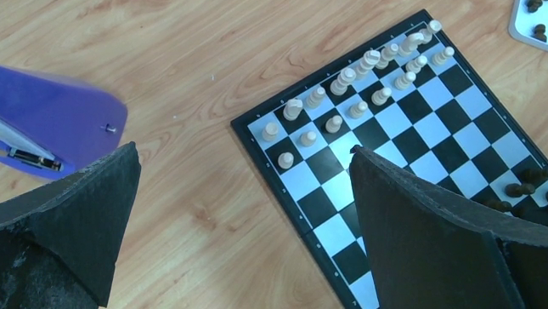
In 3D, how far are the fingertips from the purple stapler? Measure in centimeters.
21.6
What is the projected distance from the fingertips to the dark pawn at (515, 191) along the approach direction? Measure in centimeters.
9.7
Horizontal alignment with the dark pawn at (515, 191) requires moving which way, left or right?
right
Measure the gap from the fingertips to the board at (443, 129). Measure in centimeters.
34.2
